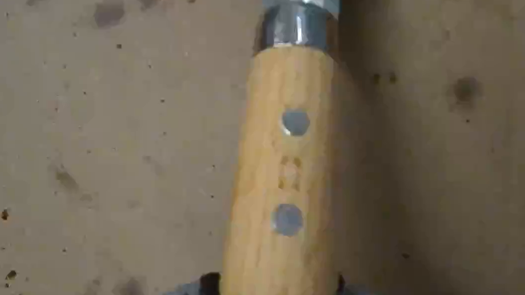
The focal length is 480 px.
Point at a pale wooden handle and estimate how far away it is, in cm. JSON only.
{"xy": [280, 281], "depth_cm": 8.8}
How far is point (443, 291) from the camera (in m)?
0.149
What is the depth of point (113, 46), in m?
0.176
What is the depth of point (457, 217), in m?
0.151
